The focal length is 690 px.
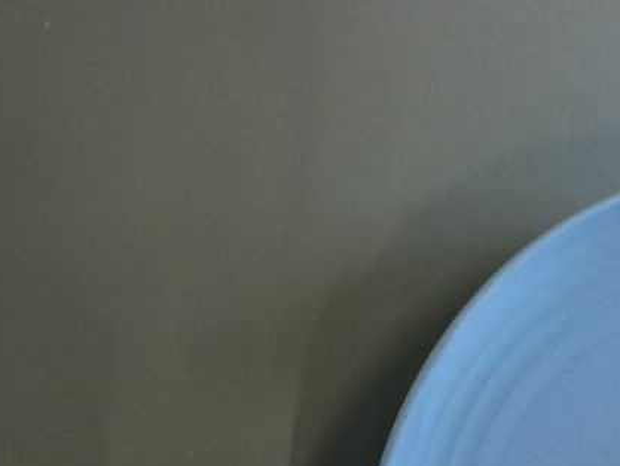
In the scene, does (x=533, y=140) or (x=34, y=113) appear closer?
(x=34, y=113)

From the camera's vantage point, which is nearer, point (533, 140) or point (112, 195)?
point (112, 195)

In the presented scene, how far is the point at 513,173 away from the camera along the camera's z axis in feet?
0.692

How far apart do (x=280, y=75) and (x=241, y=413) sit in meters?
0.096

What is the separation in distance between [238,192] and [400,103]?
2.17 inches

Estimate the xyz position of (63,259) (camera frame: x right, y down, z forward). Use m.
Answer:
(-0.065, 0.007, 0.188)

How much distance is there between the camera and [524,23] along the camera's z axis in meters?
0.212

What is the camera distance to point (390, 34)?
0.205 metres

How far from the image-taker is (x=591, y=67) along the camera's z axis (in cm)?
21.6

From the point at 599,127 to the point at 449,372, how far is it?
9.5 centimetres

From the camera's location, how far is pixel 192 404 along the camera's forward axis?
19.3cm

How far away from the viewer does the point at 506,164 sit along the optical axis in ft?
0.691

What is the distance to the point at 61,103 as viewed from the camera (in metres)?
0.189

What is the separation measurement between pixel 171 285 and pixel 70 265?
0.026 metres

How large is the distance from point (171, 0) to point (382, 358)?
0.117 m

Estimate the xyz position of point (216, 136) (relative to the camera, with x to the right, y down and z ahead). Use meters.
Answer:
(-0.026, -0.027, 0.196)

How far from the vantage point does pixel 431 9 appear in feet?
0.680

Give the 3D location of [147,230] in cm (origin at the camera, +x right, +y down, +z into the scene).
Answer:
(-4.4, -0.1, 19.2)

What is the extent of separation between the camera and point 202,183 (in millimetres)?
195

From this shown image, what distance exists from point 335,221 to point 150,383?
6.8 centimetres
